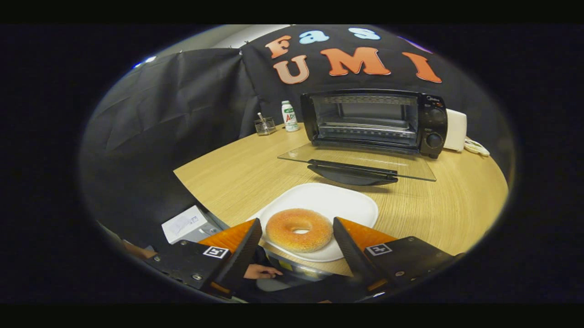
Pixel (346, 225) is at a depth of 120 mm.
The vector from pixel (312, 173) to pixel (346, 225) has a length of 213 mm.
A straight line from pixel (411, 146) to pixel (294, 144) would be 412 mm long.
